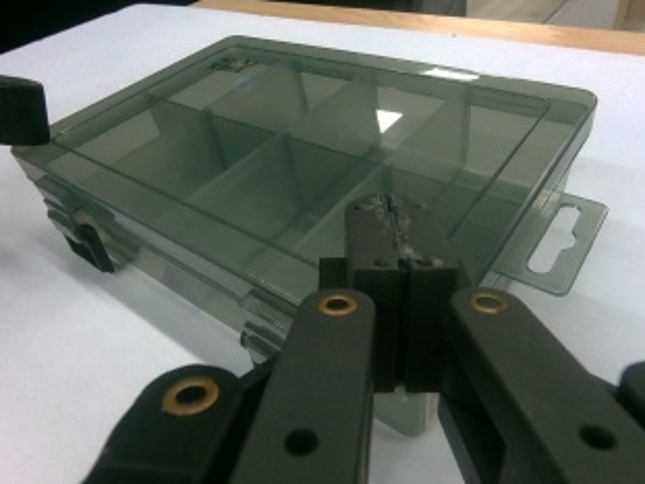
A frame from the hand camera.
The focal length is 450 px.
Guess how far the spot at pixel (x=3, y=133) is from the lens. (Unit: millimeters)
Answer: 184
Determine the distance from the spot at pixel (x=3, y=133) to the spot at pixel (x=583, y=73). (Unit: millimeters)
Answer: 303
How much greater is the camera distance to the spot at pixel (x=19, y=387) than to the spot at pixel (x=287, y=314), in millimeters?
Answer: 54
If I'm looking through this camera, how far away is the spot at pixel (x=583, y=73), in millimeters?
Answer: 267
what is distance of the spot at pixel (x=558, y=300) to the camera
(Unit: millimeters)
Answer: 152
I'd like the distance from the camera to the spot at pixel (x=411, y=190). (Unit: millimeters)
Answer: 149
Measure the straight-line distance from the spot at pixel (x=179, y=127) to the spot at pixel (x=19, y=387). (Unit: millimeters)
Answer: 114
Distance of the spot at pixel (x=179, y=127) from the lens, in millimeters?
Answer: 198
